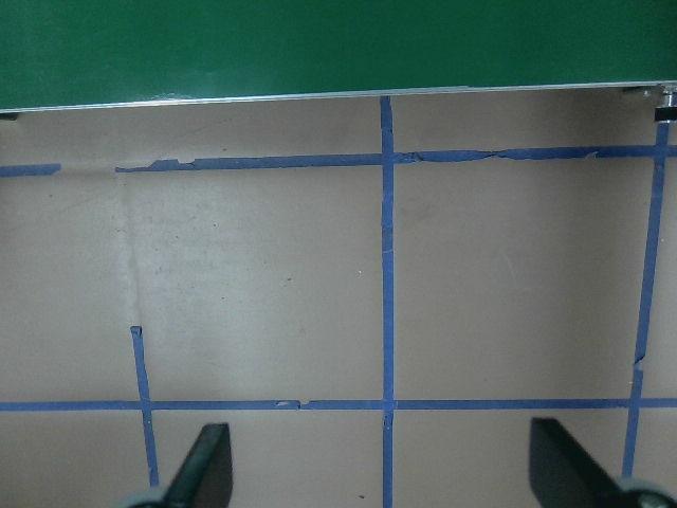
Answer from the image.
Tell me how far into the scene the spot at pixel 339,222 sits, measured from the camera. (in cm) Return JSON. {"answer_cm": 45.7}
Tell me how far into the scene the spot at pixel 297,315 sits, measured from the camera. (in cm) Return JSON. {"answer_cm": 47.6}
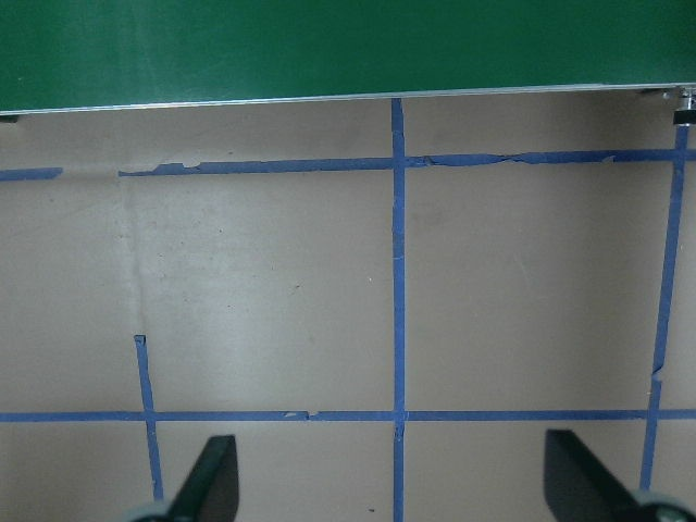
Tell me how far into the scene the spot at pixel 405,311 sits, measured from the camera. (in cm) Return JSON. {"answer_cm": 47.0}
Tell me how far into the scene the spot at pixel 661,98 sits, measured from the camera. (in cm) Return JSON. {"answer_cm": 42.3}
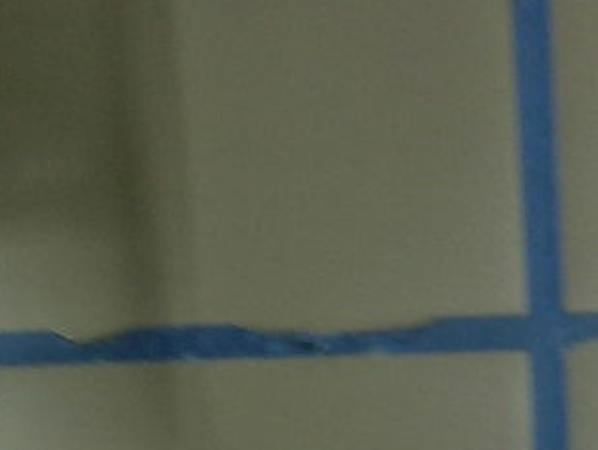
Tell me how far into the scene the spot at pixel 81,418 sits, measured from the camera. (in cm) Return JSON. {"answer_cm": 25.6}
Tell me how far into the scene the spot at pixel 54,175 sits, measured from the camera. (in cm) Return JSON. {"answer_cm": 25.4}
